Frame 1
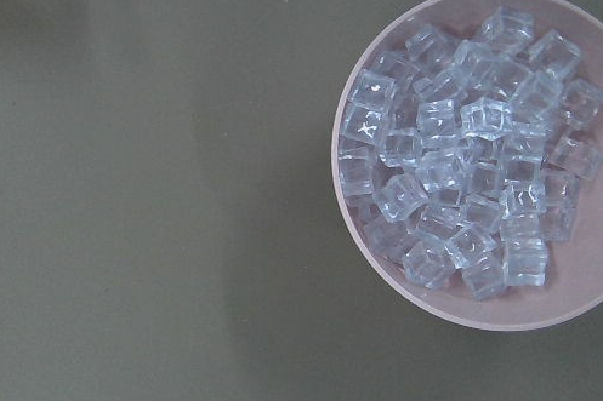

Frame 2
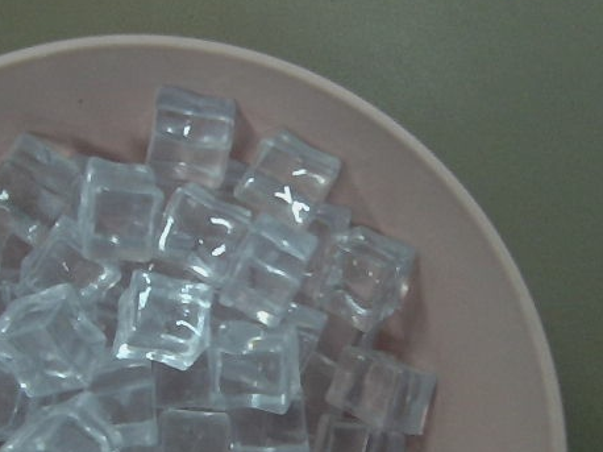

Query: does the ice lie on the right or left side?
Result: Left
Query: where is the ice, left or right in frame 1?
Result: Right
